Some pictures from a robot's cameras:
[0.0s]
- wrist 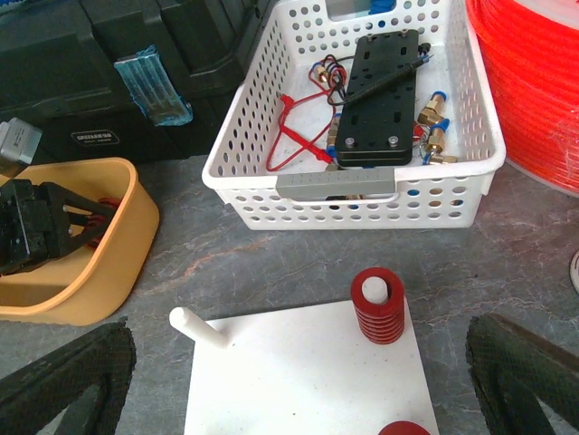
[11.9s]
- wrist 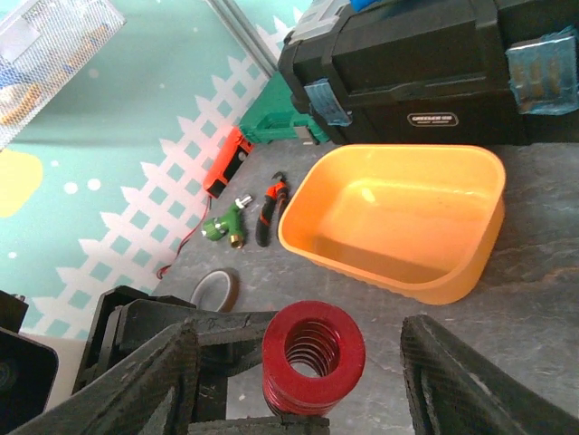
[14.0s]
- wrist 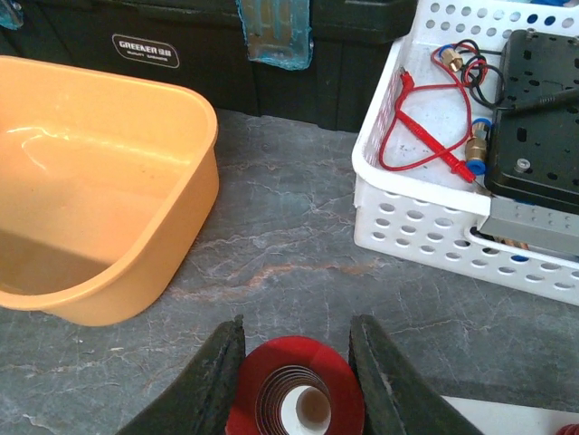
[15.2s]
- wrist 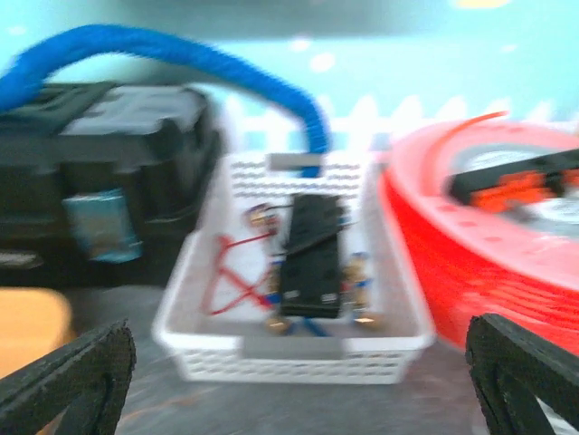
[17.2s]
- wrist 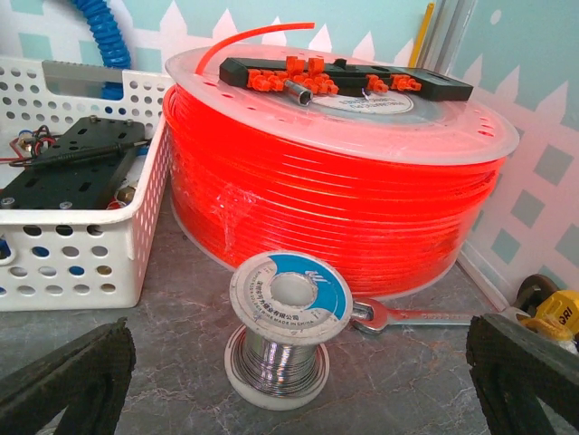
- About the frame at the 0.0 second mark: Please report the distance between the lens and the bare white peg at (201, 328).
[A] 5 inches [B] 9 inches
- [B] 9 inches
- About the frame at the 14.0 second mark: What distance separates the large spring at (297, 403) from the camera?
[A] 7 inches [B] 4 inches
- [B] 4 inches
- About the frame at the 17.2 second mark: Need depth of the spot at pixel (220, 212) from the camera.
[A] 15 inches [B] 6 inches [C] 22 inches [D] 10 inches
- [D] 10 inches
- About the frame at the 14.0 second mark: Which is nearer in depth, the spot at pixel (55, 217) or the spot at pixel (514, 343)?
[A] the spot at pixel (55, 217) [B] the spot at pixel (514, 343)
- [B] the spot at pixel (514, 343)
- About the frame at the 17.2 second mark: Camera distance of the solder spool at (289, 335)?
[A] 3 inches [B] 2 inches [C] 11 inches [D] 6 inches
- [D] 6 inches
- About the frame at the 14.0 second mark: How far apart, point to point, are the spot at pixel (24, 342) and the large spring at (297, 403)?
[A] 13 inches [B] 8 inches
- [B] 8 inches
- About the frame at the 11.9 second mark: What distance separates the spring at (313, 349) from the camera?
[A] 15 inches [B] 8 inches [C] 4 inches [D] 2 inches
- [C] 4 inches
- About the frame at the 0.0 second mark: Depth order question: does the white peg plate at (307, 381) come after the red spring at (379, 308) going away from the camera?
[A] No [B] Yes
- [B] Yes
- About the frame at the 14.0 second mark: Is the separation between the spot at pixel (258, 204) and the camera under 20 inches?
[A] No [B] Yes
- [B] Yes
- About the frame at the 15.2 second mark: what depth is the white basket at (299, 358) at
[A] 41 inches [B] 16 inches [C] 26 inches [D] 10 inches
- [D] 10 inches
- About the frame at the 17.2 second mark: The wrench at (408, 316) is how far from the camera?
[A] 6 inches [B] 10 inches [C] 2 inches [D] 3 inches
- [B] 10 inches
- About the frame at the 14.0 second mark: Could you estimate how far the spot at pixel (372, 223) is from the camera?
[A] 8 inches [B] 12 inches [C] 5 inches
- [A] 8 inches
